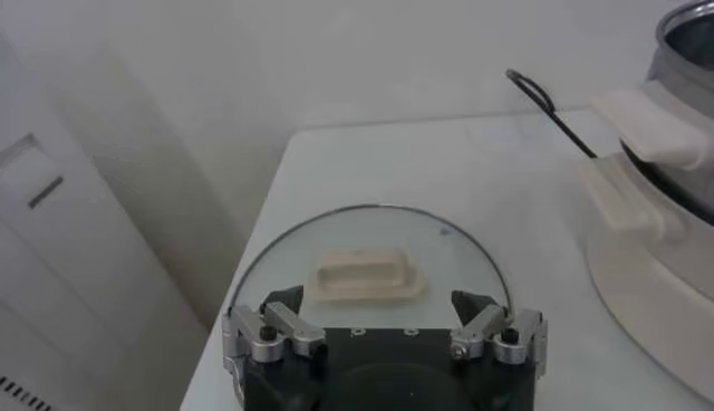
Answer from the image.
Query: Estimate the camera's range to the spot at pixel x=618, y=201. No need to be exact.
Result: Approximately 25 centimeters
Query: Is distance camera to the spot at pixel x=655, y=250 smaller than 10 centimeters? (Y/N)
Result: N
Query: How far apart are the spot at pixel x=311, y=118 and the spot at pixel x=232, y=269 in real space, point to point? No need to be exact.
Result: Approximately 45 centimeters
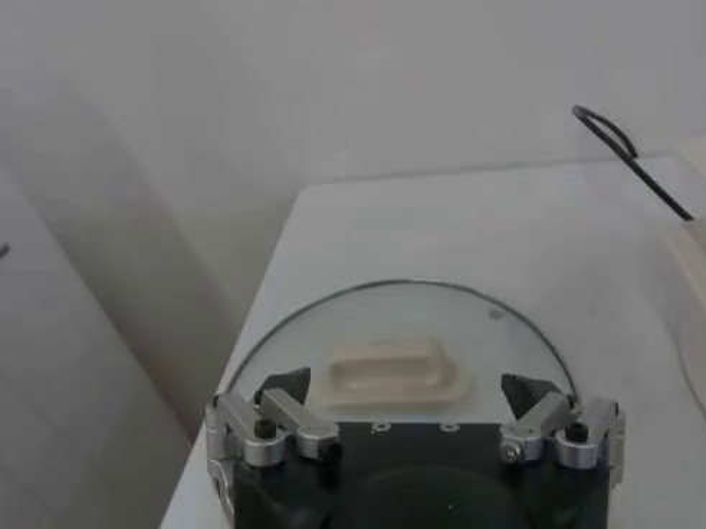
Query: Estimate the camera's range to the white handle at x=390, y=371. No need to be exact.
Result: Approximately 32 centimeters
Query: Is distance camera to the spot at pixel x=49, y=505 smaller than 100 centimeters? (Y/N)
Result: Y
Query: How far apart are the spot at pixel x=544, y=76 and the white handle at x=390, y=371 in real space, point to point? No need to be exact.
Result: Approximately 41 centimeters
